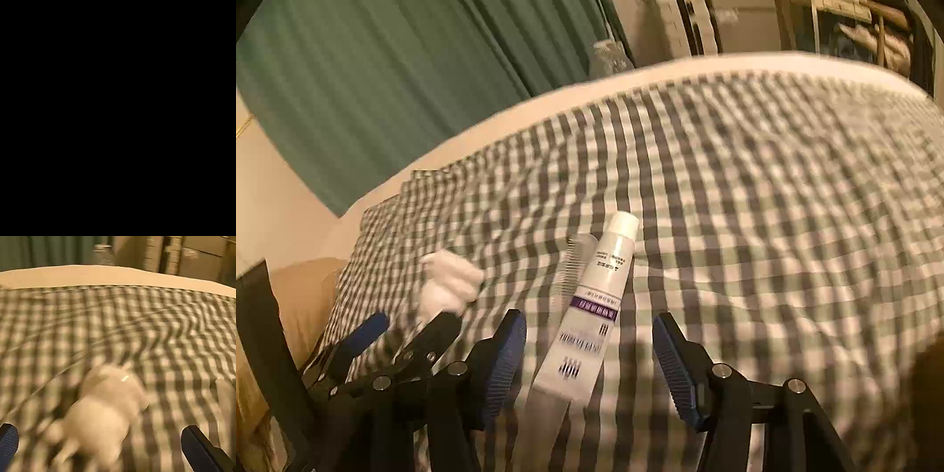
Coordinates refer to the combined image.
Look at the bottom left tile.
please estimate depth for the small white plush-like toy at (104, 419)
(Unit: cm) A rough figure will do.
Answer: 12 cm
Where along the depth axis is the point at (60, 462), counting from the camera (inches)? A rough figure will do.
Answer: 5 in
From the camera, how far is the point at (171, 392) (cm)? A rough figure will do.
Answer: 17 cm
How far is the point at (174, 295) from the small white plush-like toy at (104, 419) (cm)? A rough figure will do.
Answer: 24 cm
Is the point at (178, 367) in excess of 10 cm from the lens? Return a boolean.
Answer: True
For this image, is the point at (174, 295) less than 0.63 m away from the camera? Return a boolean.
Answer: True
